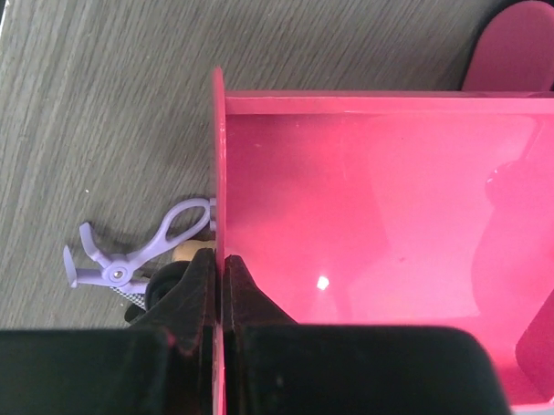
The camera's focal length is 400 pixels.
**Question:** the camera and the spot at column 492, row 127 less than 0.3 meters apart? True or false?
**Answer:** true

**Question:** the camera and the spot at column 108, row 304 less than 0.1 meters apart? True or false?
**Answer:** false

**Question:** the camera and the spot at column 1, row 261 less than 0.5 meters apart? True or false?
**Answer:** true

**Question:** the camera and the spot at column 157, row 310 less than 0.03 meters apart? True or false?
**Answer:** false

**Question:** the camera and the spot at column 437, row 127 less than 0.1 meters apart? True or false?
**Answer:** false

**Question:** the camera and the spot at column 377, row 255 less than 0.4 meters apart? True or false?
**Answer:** true

